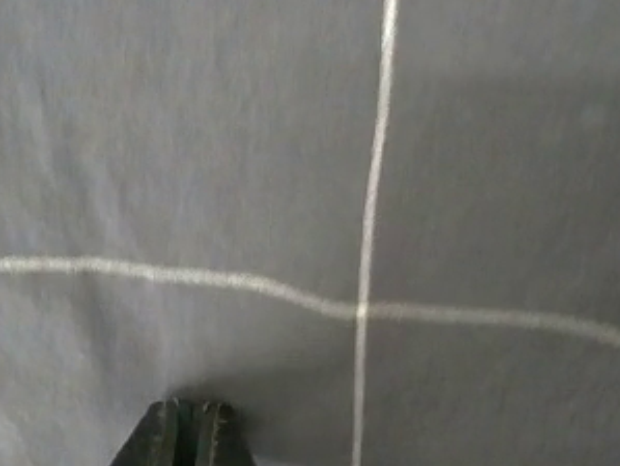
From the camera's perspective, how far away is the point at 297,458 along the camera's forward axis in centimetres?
14.5

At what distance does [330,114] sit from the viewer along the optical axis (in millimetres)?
119

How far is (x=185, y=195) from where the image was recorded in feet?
0.42

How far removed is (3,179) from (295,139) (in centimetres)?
5.2

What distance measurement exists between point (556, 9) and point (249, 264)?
0.187 ft

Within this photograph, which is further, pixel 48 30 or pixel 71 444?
pixel 71 444

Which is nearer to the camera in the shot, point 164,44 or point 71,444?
point 164,44

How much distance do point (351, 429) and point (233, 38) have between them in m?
0.07

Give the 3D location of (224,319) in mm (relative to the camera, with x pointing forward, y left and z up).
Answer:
(136, 14, -15)

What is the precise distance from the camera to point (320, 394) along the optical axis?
139mm

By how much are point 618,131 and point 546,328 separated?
31mm

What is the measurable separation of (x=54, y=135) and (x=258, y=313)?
0.144 ft

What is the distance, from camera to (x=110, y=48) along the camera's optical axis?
12.2 centimetres

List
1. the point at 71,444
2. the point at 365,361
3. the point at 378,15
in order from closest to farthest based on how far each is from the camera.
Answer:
the point at 378,15 < the point at 365,361 < the point at 71,444

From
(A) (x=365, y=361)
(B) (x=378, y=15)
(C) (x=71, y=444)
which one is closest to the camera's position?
(B) (x=378, y=15)

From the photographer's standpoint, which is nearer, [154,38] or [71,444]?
[154,38]

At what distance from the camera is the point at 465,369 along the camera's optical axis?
0.13 m

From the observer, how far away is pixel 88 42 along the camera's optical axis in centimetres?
12.3

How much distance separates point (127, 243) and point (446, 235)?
52 millimetres

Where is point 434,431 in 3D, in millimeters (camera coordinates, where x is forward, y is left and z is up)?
(137, -21, -34)

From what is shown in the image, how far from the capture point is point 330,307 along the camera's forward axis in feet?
0.43

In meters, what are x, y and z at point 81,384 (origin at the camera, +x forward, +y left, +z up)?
(0.149, 0.043, -0.029)

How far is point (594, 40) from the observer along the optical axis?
109 millimetres
